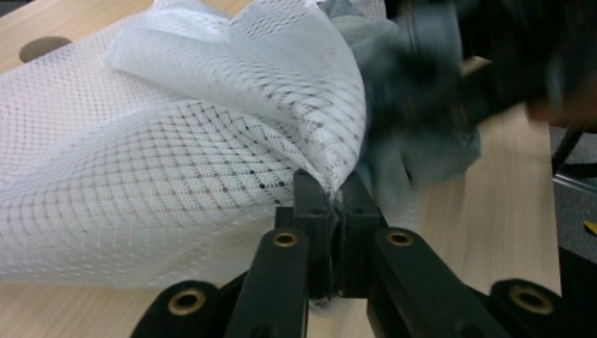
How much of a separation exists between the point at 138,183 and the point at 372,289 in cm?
10.8

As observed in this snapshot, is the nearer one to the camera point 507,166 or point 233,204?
point 233,204

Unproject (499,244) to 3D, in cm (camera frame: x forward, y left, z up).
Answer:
(25.0, -16.5, -6.2)

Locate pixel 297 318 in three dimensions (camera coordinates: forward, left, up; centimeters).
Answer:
(4.9, 0.0, -2.4)

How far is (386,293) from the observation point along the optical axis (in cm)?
6.5

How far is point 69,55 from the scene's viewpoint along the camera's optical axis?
285 millimetres

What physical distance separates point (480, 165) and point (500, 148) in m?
0.037

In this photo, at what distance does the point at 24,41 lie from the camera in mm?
311

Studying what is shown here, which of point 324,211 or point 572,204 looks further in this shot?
point 572,204

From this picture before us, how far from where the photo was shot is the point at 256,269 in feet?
0.200

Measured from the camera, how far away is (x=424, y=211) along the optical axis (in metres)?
0.258

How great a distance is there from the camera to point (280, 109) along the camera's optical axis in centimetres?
11.7

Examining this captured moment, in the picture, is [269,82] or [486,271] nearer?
[269,82]

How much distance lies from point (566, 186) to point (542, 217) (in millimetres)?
1193

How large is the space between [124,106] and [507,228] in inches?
13.61

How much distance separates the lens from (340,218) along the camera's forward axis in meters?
0.085

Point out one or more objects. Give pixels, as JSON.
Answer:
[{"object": "mesh bag", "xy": [211, 141]}]

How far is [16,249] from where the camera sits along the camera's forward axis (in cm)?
14.4
